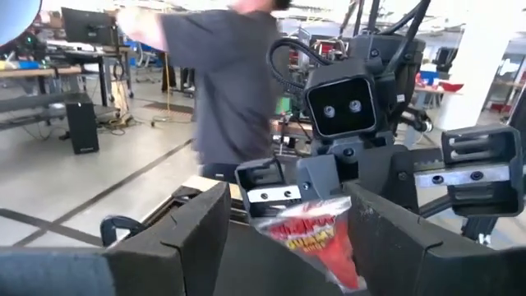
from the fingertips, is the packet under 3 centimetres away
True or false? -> true
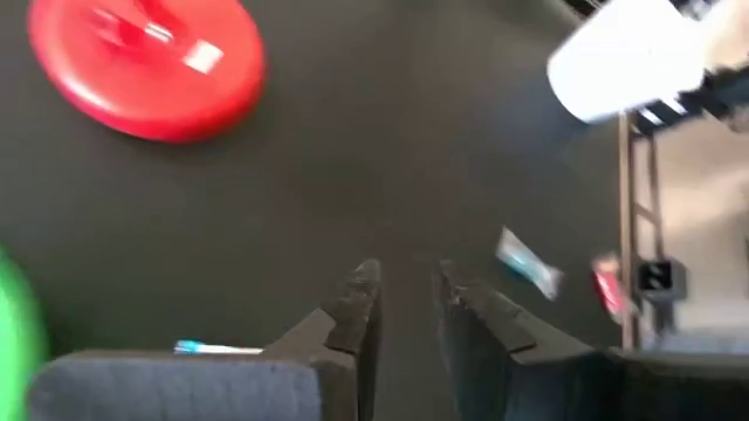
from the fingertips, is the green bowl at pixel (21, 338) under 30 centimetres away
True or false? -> true
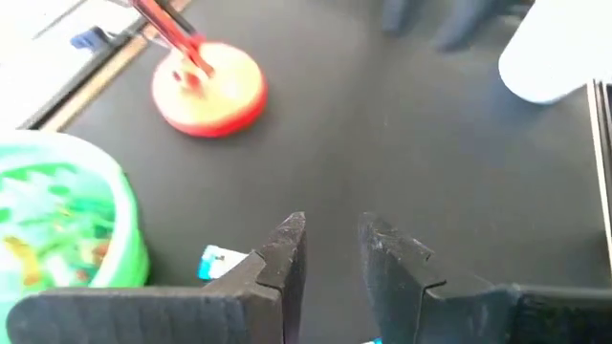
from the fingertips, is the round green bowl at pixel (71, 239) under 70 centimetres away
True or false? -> true
